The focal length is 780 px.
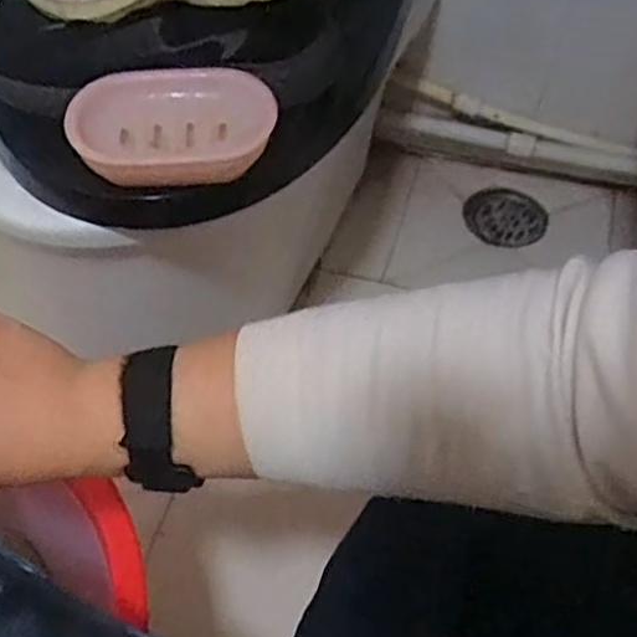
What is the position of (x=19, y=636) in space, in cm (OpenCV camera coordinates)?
(-13.7, 14.6, 33.6)

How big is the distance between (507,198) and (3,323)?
40.15 inches

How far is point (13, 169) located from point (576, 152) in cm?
87.5

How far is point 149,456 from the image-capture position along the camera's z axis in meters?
0.35

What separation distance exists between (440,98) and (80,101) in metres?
0.78

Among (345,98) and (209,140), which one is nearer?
(209,140)

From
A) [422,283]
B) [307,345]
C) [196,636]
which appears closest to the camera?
[307,345]

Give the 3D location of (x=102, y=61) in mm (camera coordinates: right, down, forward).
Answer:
(-159, -188, 566)

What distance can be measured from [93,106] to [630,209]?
90.0 centimetres

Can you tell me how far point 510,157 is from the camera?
1263 mm

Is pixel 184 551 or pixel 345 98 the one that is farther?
pixel 184 551

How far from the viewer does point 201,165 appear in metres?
0.55

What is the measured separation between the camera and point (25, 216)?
0.60 metres

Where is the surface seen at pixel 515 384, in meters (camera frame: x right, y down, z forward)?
(0.079, 0.027, 0.326)

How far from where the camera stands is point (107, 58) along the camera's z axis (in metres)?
0.57

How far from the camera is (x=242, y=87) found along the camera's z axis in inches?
23.15

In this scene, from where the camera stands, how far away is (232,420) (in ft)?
1.15

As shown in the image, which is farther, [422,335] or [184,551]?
[184,551]

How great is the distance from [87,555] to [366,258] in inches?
28.02

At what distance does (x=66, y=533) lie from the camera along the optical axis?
506 millimetres

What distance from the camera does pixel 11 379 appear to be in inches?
13.83

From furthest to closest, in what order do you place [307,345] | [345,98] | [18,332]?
[345,98] > [18,332] > [307,345]

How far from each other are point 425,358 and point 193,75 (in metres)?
0.35
